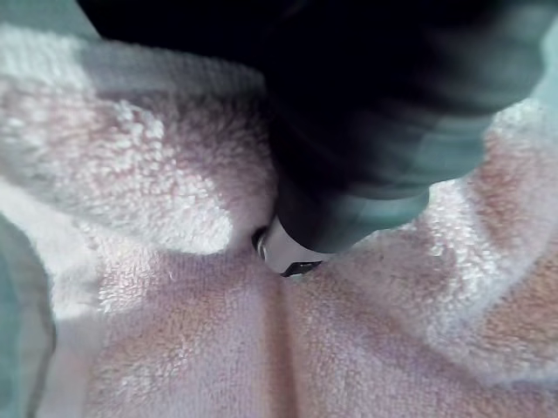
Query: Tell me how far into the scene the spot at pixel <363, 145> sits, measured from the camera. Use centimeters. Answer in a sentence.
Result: From the viewpoint of this photo, the spot at pixel <363, 145> is 6.9 cm away.
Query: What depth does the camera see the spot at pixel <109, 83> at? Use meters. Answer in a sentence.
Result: The distance between the lens and the spot at pixel <109, 83> is 0.090 m.
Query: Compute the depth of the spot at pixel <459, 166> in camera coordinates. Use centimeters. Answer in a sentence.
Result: The spot at pixel <459, 166> appears at a camera distance of 7.3 cm.
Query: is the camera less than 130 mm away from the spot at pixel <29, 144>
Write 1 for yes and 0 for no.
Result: 1
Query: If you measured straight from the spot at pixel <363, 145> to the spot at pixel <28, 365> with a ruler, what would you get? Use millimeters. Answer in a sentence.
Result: The distance separating the spot at pixel <363, 145> and the spot at pixel <28, 365> is roughly 166 mm.
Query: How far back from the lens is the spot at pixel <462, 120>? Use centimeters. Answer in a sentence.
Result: The spot at pixel <462, 120> is at a depth of 6.1 cm.
